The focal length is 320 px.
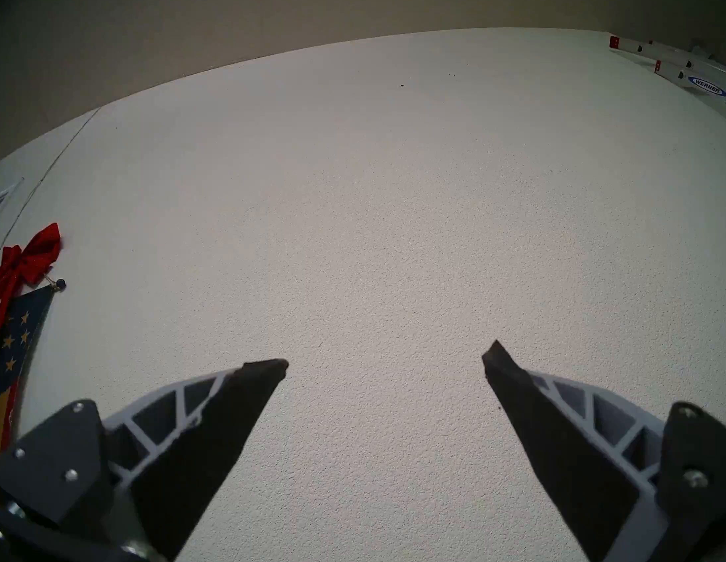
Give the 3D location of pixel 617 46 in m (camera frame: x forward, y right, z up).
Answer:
(1.345, 1.360, 1.278)

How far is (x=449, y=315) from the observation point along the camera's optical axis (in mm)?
466

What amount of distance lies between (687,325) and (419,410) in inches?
17.37

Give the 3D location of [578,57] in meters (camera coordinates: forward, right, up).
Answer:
(1.239, 0.991, 1.046)

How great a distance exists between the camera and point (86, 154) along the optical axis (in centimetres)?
106.1

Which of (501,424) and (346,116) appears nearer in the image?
(501,424)

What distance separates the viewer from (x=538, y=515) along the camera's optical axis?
29.2 cm

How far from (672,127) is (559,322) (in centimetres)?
96.4

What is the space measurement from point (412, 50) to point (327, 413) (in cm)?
158.3

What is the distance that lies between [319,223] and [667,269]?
645 millimetres

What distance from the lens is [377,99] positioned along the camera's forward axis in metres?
1.00

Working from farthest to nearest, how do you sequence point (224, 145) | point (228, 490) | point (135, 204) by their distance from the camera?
point (224, 145) → point (135, 204) → point (228, 490)

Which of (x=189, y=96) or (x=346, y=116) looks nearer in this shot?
(x=346, y=116)

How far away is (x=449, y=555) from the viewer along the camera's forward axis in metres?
0.28

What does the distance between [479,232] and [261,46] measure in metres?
1.58

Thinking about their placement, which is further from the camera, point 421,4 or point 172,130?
point 421,4

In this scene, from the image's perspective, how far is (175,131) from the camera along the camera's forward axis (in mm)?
1028

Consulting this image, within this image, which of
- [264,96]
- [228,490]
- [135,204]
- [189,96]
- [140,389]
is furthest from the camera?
[189,96]

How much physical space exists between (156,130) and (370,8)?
3.869 ft

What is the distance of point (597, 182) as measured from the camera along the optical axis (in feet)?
2.08

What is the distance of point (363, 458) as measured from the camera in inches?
14.07

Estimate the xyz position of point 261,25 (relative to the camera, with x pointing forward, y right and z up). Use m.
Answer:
(1.401, -0.504, 1.238)

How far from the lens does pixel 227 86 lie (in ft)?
4.19
